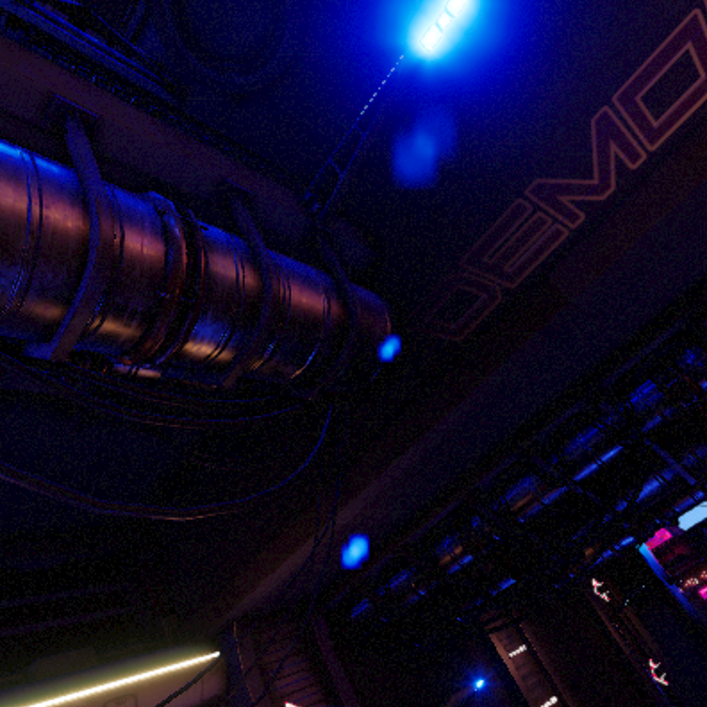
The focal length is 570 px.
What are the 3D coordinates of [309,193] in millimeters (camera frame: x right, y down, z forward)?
(-605, -2243, 8765)

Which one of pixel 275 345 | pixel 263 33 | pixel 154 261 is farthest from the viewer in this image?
pixel 263 33

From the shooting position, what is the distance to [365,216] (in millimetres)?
10145

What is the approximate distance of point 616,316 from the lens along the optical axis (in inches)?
324

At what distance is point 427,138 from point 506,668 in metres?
14.3

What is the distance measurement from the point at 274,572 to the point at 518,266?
6410 mm

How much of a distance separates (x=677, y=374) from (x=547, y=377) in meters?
2.70

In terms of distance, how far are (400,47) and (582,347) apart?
598cm

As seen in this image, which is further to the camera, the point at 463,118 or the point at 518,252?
the point at 463,118

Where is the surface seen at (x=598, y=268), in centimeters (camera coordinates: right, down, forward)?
(296, -97, 695)

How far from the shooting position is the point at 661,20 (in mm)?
7292

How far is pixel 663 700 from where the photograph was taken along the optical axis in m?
20.5

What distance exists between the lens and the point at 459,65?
943cm

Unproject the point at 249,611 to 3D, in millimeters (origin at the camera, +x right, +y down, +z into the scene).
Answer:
(-2072, 5185, 10880)

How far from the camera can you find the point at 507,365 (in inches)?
301

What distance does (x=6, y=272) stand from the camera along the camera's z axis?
501cm

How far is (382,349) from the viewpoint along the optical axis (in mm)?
8696

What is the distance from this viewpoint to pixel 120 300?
5.74 meters

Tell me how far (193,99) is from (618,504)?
1391cm

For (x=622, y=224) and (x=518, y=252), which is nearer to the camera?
(x=622, y=224)

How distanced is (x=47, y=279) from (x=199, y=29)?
25.3ft

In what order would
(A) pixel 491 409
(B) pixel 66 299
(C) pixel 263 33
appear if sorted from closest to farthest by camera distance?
1. (B) pixel 66 299
2. (A) pixel 491 409
3. (C) pixel 263 33
